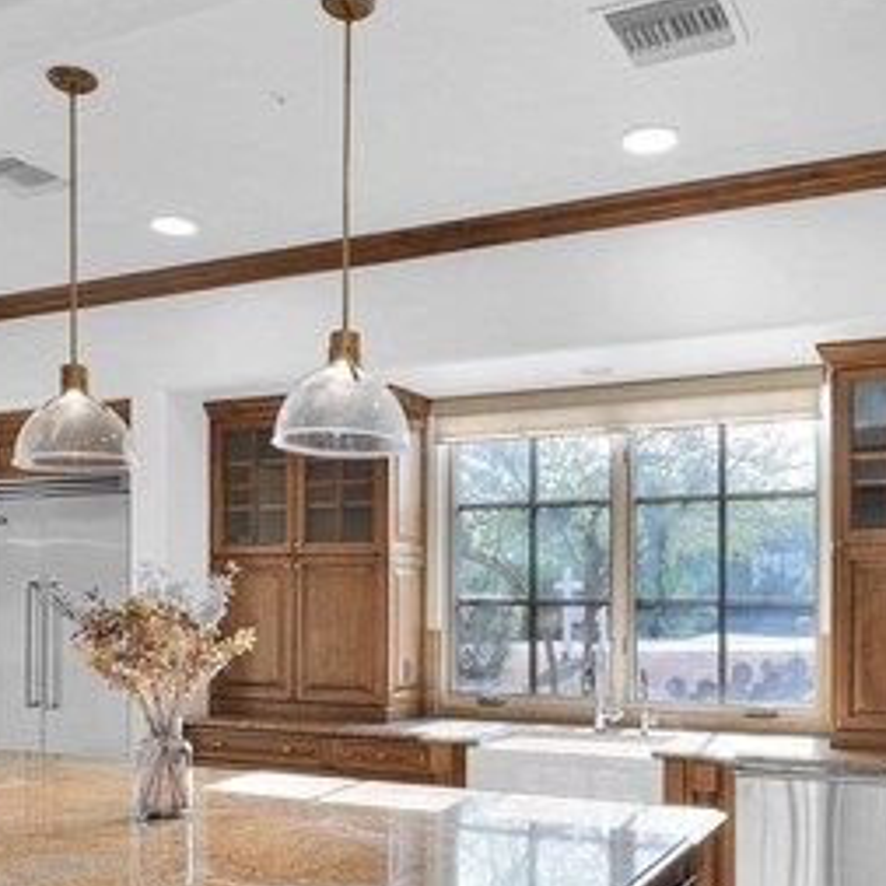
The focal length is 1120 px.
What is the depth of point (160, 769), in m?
2.814
